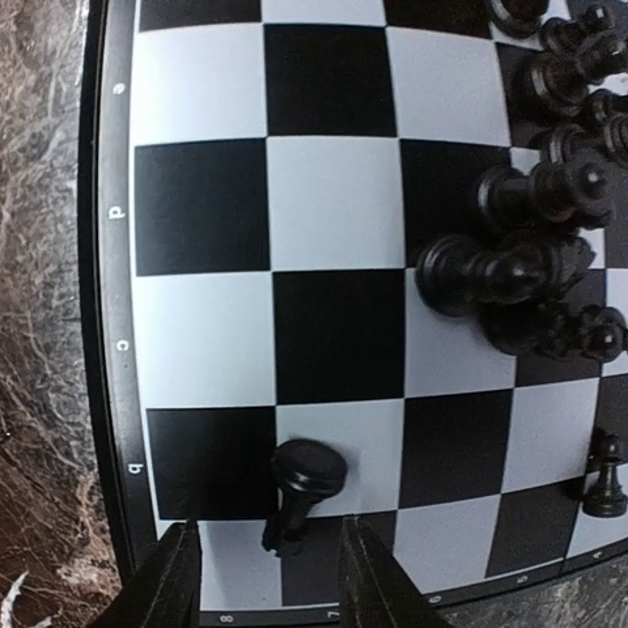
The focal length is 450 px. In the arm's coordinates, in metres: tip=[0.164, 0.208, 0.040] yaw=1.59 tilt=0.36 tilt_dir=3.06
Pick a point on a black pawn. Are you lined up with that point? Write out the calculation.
Black pawn: at (603, 503)
Going straight down, the gripper lands at: (268, 530)
Error right in the picture ~ 0.098 m
Error up in the picture ~ -0.004 m
Picture right, in the arm's axes = (cos(yaw), sin(yaw)) = (cos(1.59), sin(1.59)) = (-0.019, 1.000)
Picture up, in the arm's axes = (-sin(yaw), cos(yaw)) = (-1.000, -0.019)
Move = error right * picture right + error up * picture up = 0.098 * (-0.019, 1.000) + (-0.004) * (-1.000, -0.019) = (0.002, 0.098) m
Target = tip + move = (0.164, 0.208) + (0.002, 0.098) = (0.166, 0.306) m
Length of the move = sqrt(0.002**2 + 0.098**2) = 0.098 m
Lined up (within 0.02 m)? 0.098 >= 0.02, so no
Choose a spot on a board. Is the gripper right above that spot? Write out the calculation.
Board: at (310, 138)
Going straight down, the gripper lands at: (268, 530)
Error right in the picture ~ 0.011 m
Error up in the picture ~ 0.092 m
Picture right, in the arm's axes = (cos(yaw), sin(yaw)) = (cos(1.59), sin(1.59)) = (-0.019, 1.000)
Picture up, in the arm's axes = (-sin(yaw), cos(yaw)) = (-1.000, -0.019)
Move = error right * picture right + error up * picture up = 0.011 * (-0.019, 1.000) + 0.092 * (-1.000, -0.019) = (-0.092, 0.009) m
Target = tip + move = (0.164, 0.208) + (-0.092, 0.009) = (0.072, 0.217) m
Length of the move = sqrt((-0.092)**2 + 0.009**2) = 0.092 m
Lined up (within 0.02 m)? 0.092 >= 0.02, so no
